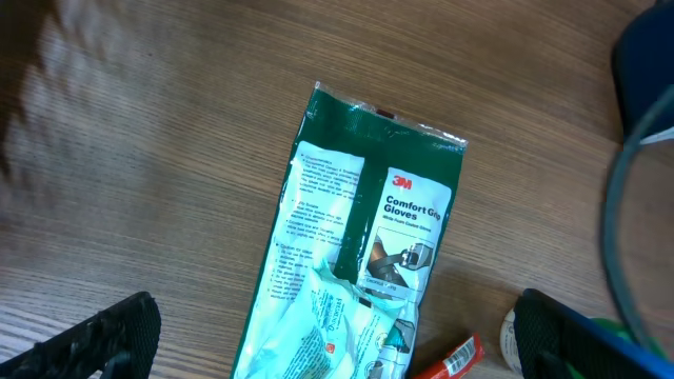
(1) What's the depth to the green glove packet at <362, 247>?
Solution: Roughly 255 millimetres.
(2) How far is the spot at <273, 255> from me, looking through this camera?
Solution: It's 242 millimetres away.
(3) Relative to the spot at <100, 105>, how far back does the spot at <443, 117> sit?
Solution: The spot at <443, 117> is farther by 52 millimetres.
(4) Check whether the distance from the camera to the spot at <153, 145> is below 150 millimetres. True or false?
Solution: False
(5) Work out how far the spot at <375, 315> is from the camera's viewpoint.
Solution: Roughly 223 millimetres from the viewpoint.
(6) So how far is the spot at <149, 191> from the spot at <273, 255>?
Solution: ~100 millimetres
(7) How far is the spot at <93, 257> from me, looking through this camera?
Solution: 232 millimetres or so.
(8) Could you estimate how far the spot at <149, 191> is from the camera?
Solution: Its depth is about 243 millimetres.
